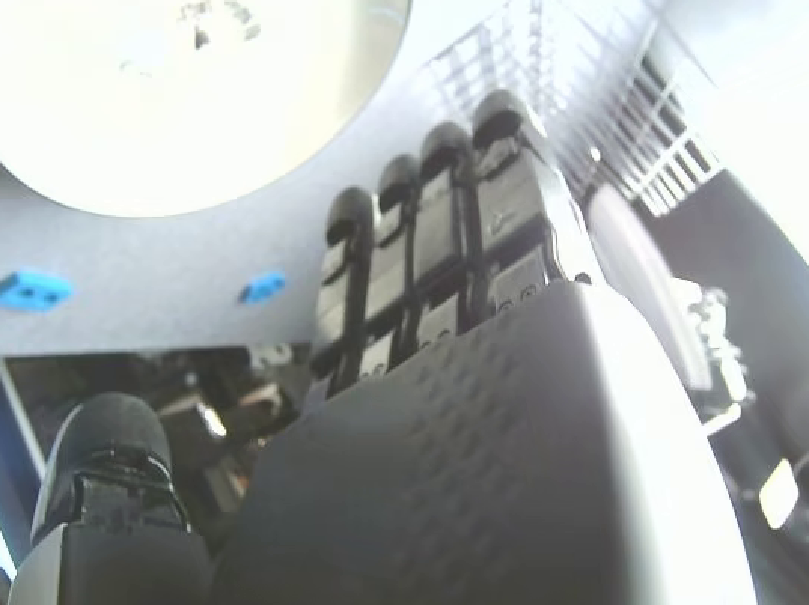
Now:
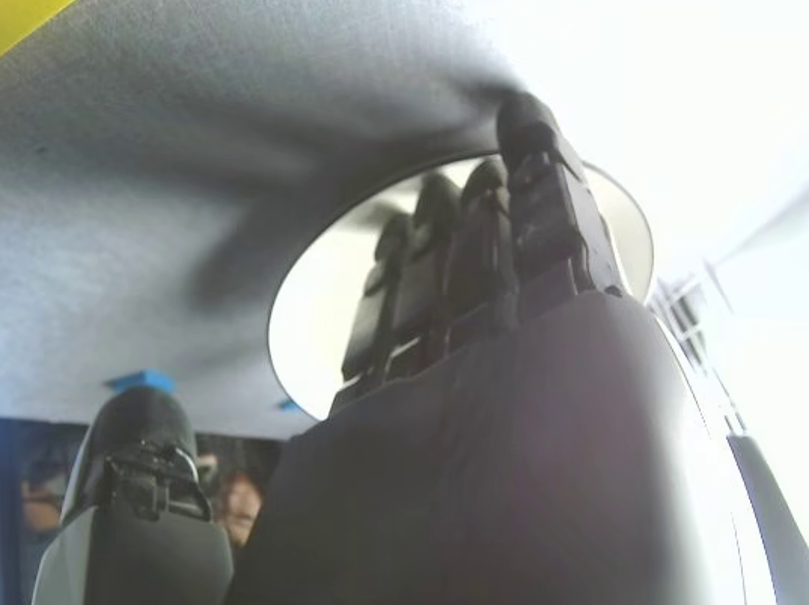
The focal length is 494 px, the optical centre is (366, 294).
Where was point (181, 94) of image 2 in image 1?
out of view
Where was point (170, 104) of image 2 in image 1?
out of view
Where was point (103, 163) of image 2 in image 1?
out of view
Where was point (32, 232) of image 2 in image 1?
out of view
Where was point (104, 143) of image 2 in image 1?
out of view
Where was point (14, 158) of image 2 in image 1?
out of view
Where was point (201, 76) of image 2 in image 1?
out of view
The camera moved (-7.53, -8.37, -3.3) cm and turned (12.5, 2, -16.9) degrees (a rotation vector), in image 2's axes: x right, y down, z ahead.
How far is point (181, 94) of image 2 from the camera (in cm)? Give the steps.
Match in image 1: out of view, so can't triangulate
Depth ≈ 12.3 cm
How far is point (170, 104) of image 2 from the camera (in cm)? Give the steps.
Match in image 1: out of view, so can't triangulate
Depth ≈ 12.5 cm
